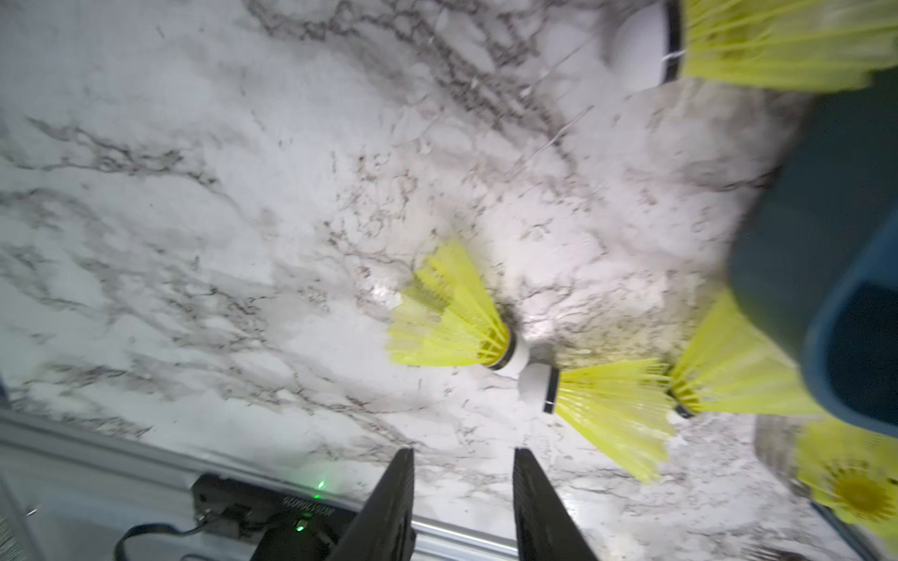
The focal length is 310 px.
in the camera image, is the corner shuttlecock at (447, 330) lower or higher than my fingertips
Higher.

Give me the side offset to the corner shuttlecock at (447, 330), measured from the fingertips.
Left: 0.005 m.

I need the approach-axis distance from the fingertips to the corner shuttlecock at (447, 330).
0.068 m.

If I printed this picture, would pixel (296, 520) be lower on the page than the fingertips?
Yes.

